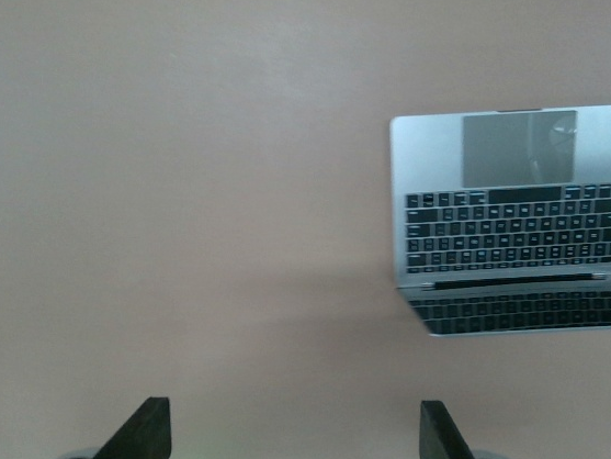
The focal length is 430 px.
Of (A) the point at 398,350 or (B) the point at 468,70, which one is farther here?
(A) the point at 398,350

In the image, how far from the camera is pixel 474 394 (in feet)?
1.845

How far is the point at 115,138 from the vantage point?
1.732 ft

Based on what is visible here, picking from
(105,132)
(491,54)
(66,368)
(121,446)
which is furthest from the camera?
(66,368)

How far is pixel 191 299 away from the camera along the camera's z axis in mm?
559

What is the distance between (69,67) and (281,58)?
25.0 cm

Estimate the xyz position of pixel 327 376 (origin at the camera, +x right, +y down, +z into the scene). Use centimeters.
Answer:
(3.0, 19.9, 56.8)

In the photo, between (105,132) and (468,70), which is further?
(105,132)

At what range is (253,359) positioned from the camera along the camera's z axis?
1.867 ft

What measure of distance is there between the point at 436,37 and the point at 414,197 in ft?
0.603

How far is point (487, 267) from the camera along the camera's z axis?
1.732 ft

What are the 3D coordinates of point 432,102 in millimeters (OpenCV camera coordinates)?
(151, -150, 503)

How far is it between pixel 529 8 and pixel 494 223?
24.8 cm

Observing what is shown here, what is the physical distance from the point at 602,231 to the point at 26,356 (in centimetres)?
77.4

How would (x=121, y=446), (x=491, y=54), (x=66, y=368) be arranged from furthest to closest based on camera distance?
(x=66, y=368) > (x=491, y=54) > (x=121, y=446)

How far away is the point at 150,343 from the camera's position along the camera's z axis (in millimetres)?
572

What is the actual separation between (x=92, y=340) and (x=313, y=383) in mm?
303

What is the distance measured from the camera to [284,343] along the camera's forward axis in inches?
22.16

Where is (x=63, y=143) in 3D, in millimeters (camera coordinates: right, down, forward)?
(-295, -104, 532)

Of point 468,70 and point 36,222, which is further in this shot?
point 36,222

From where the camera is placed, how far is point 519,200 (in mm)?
511

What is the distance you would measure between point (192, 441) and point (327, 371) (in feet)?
0.727

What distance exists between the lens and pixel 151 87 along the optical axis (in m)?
0.515
